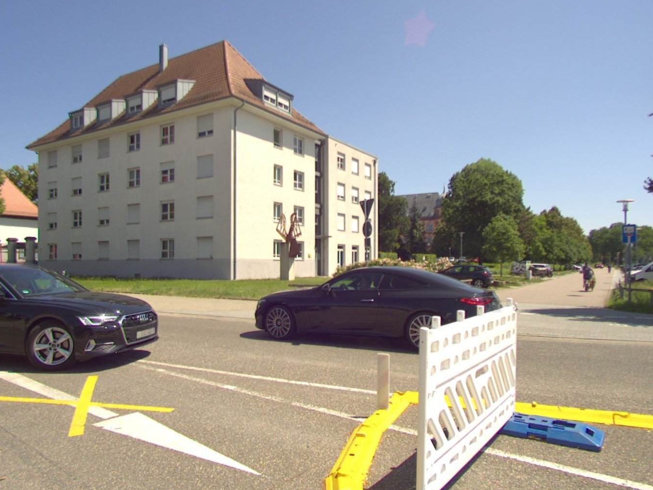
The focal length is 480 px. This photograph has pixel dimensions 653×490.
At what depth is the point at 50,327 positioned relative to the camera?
6.12 metres

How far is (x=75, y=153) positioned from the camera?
4018 centimetres

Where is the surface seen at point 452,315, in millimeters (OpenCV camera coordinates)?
(1967, 1081, 7856)

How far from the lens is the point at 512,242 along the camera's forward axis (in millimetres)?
48164

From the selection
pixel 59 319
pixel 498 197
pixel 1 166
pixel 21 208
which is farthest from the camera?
pixel 498 197

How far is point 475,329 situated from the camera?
304 inches

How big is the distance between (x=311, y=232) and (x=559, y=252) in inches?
2160

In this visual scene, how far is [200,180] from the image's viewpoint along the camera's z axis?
32.5 m

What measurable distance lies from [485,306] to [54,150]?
44.2 meters

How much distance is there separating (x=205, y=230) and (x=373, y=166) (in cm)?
2343

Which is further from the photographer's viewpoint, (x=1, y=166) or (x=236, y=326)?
(x=1, y=166)

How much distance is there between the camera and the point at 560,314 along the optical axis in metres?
7.30

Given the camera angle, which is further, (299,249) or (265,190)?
(265,190)

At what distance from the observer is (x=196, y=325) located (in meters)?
11.7

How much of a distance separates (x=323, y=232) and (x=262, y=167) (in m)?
10.5

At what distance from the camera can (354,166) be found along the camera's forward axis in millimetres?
46911

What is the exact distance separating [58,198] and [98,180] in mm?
5845

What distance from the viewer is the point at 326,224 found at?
139 ft

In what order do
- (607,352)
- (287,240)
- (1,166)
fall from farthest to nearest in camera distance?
(287,240), (1,166), (607,352)

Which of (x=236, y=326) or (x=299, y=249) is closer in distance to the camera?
(x=236, y=326)

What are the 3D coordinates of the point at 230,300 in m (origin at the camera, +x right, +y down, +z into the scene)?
(-3.88, 2.14, 19.12)

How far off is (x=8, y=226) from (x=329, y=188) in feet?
135

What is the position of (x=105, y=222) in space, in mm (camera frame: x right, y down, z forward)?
(-17799, -1790, 37685)
